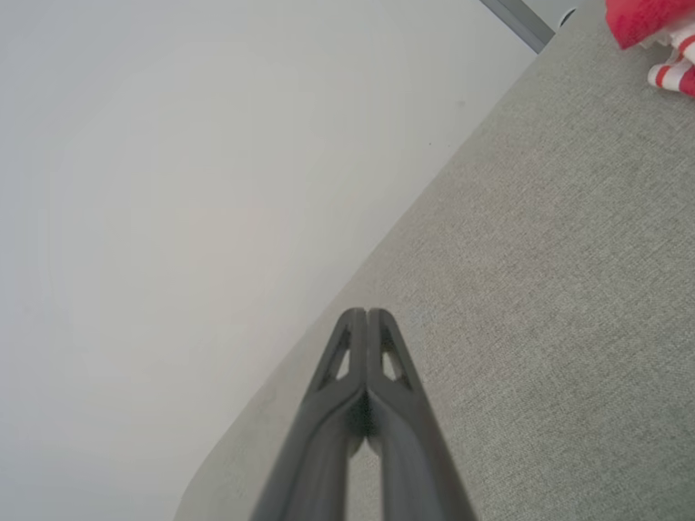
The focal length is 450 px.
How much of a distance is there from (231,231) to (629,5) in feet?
1.870

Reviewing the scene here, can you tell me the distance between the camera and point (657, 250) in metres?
0.176

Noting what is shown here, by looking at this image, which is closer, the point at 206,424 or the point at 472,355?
the point at 472,355

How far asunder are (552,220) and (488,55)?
433 mm

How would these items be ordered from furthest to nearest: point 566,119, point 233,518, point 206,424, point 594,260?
point 206,424 → point 233,518 → point 566,119 → point 594,260

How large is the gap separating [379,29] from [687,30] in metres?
0.420

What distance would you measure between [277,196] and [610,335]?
21.34 inches

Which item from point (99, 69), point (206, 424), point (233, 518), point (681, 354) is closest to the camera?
point (681, 354)

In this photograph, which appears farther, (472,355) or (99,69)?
(99,69)

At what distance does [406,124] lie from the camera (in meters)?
0.618

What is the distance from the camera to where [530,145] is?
0.293 meters

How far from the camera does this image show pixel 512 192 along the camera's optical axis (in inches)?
11.14

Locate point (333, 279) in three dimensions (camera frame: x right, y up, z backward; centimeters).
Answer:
(-2.3, -3.0, -72.6)

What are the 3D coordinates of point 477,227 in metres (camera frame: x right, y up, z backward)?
(0.087, 0.022, -0.298)

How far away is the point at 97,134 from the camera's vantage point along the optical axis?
1.971 feet

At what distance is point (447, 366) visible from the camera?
25.0 cm

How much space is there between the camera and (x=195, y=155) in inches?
24.54

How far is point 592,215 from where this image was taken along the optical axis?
214 millimetres

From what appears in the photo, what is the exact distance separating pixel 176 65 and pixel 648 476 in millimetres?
614

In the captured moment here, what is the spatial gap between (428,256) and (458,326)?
93 millimetres

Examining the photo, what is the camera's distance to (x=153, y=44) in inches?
21.80

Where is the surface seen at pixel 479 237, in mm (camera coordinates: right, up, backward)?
(85, 15, -287)
